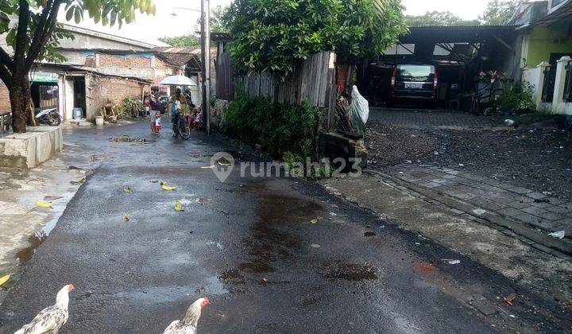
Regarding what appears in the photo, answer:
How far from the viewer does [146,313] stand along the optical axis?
343 cm

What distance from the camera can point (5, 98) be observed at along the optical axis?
20766 mm

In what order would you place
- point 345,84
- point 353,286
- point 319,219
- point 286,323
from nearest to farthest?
point 286,323 → point 353,286 → point 319,219 → point 345,84

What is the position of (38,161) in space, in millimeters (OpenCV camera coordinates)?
(-4962, -119, 8922)

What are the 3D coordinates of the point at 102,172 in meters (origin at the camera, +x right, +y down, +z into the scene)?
(-3.72, 0.10, 9.03)

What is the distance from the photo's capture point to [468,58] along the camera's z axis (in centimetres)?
1980

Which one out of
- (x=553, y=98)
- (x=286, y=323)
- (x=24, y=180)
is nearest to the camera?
(x=286, y=323)

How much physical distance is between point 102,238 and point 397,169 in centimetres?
543

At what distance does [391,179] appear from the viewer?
789 cm

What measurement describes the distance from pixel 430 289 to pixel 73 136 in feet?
51.6

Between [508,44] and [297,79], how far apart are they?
1045 cm

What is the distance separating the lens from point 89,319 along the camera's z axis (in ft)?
10.9

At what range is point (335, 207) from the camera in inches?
263

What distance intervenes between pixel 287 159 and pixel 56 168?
479 centimetres

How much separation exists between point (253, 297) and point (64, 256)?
82.8 inches

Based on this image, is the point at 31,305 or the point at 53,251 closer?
the point at 31,305

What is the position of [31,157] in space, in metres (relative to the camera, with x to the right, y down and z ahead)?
(-4.80, -0.17, 8.38)

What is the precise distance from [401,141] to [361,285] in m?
6.73

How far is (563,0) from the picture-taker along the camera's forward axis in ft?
47.7

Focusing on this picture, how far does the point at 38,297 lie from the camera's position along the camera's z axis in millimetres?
3615

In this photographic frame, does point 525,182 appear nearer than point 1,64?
Yes

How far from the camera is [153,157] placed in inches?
454

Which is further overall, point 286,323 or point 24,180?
point 24,180
